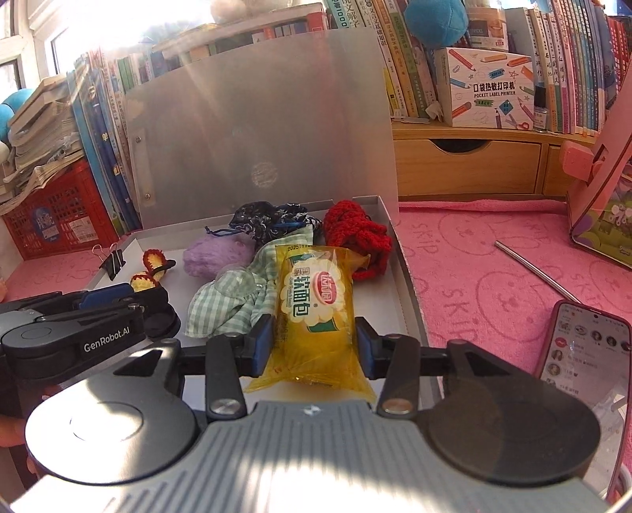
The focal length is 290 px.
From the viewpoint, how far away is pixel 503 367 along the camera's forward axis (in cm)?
6.5

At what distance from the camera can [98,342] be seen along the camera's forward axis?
4.49 inches

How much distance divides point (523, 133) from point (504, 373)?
33.2 centimetres

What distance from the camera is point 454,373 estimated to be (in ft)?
0.23

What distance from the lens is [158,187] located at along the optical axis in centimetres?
32.2

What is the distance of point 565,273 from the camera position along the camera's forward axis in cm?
19.6

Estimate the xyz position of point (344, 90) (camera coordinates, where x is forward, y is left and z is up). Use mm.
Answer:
(267, -32, 164)

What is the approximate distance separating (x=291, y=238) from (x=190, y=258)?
0.290ft

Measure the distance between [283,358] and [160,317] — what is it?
0.15 metres

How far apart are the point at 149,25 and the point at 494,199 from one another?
1.684 feet

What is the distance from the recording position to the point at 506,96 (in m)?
0.25

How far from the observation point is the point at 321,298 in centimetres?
13.9

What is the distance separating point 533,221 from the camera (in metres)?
0.27

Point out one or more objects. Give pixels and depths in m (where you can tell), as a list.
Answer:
- yellow bread packet [316,308]: 0.135 m
- open grey box [407,276]: 0.190 m
- phone [585,347]
- metal rod [535,271]: 0.206 m
- green checked cloth [236,296]: 0.198 m
- purple fluffy ball [219,257]: 0.222 m

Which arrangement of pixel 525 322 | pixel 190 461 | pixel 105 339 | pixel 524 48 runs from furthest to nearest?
pixel 524 48 → pixel 525 322 → pixel 105 339 → pixel 190 461

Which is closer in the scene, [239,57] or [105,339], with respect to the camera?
[105,339]

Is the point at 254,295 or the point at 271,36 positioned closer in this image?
the point at 254,295

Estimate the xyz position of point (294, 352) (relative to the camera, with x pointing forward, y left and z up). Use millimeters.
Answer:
(127, 9, -46)
